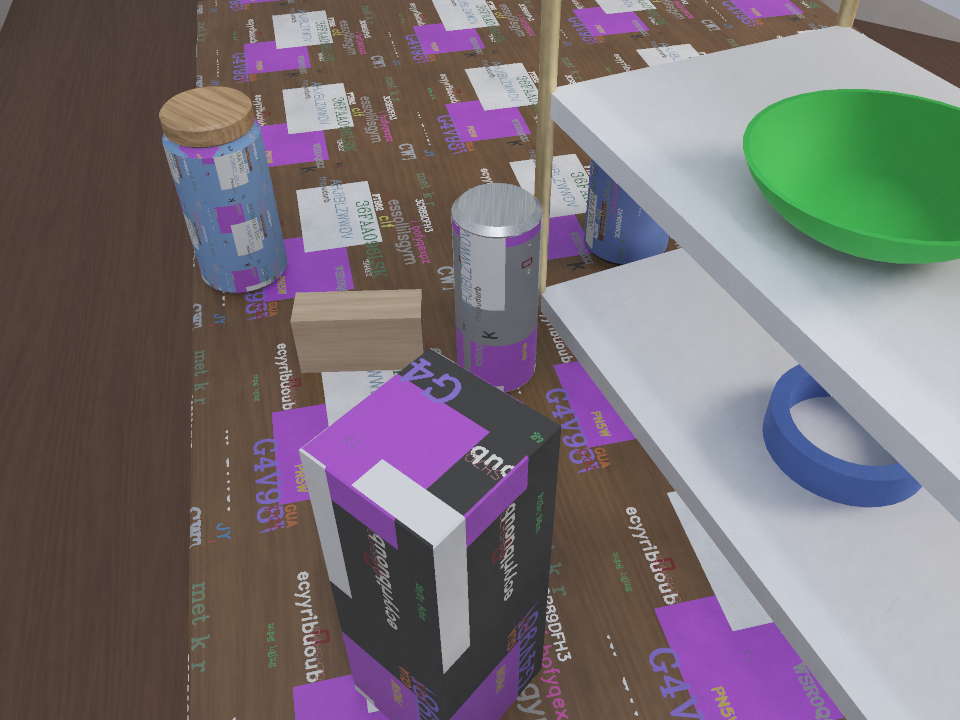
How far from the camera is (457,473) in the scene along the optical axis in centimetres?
29.8

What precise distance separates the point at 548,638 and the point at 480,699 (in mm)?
77

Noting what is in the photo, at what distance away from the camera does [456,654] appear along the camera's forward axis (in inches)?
13.24

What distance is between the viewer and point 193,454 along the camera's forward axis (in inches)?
21.50

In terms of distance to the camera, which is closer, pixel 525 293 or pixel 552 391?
pixel 525 293

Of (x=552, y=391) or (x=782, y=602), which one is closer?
(x=782, y=602)

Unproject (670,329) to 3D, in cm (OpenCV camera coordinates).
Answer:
(13.1, -2.1, 60.2)

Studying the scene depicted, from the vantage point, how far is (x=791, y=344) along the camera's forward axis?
14.87 inches

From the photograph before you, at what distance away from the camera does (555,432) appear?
1.024 feet

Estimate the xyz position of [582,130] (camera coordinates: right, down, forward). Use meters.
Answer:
(0.059, -0.131, 0.500)

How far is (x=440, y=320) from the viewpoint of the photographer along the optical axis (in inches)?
25.00

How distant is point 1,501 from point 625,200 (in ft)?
4.121

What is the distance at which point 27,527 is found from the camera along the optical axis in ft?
4.606

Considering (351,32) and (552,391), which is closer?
(552,391)

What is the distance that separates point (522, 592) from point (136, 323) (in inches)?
61.99

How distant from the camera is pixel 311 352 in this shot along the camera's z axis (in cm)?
58.4

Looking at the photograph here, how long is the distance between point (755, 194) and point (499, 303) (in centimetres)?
15.9
